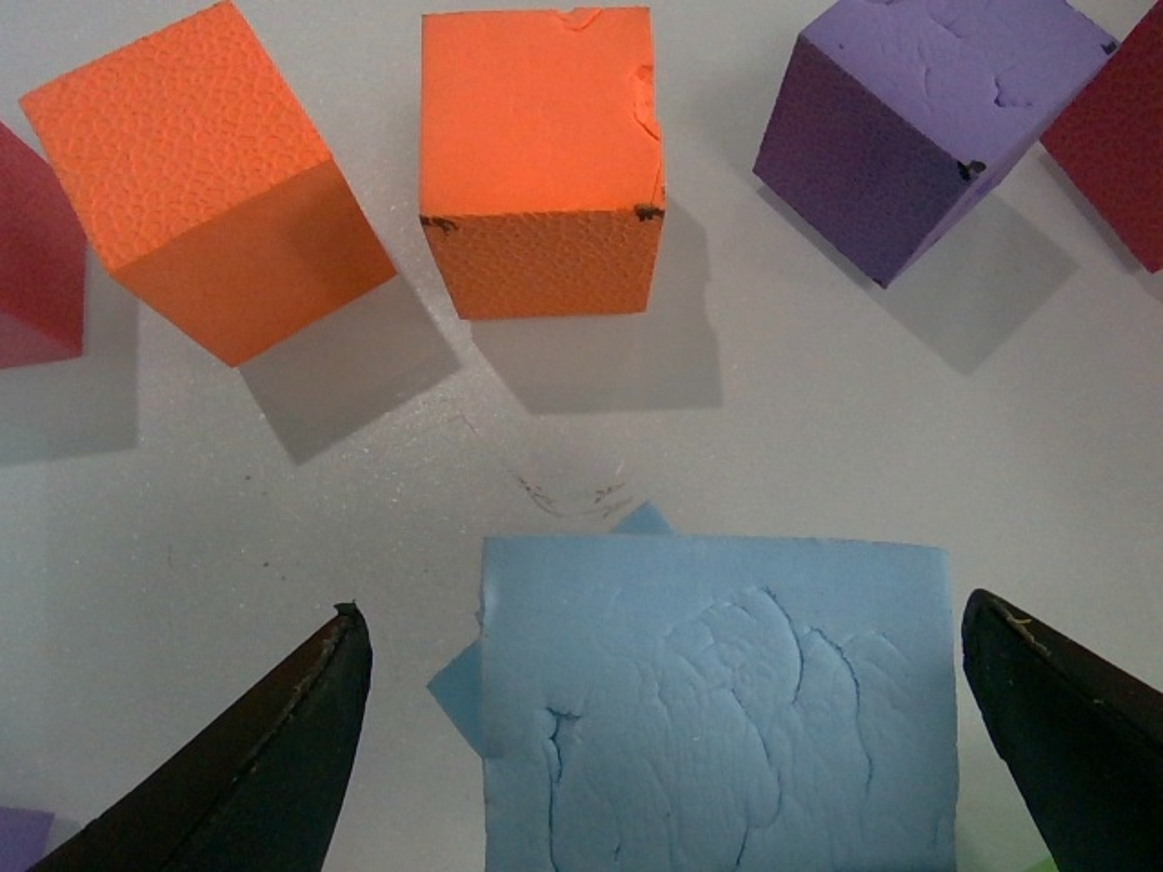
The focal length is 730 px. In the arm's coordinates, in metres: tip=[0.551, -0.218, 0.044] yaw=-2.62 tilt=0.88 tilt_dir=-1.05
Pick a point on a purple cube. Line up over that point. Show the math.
Purple cube: pixel (914, 100)
Where the gripper would land: (644, 599)
Gap right in the image ≈ 0.074 m
Gap up in the image ≈ 0.131 m
Image right, in the arm's axes = (cos(yaw), sin(yaw)) = (cos(-2.62), sin(-2.62)) = (-0.867, -0.498)
Image up, in the arm's axes = (-sin(yaw), cos(yaw)) = (0.498, -0.867)
Move = gap right * image right + gap up * image up = 0.074 * (-0.867, -0.498) + 0.131 * (0.498, -0.867) = (0.001, -0.150) m
Goal = tip + move = (0.551, -0.218) + (0.001, -0.150) = (0.552, -0.368) m
Distance to move = sqrt(0.001^2 + (-0.150)^2) = 0.150 m
Lined up before the move (within 0.02 m)? 0.150 >= 0.02, so no
